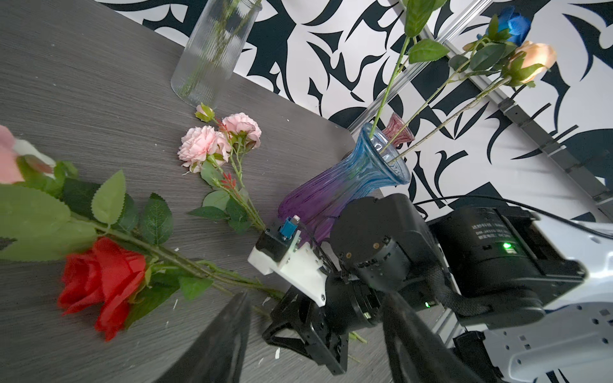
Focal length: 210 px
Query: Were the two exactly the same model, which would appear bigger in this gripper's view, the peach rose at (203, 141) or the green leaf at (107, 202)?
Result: The green leaf.
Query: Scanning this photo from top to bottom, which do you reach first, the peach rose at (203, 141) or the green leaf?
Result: The peach rose.
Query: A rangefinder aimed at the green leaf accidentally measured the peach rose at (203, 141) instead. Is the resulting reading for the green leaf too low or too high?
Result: Too high.
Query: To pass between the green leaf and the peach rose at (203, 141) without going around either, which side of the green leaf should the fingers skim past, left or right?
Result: Right.
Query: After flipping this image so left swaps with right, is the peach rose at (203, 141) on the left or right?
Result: Right.
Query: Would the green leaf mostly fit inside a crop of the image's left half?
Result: Yes.
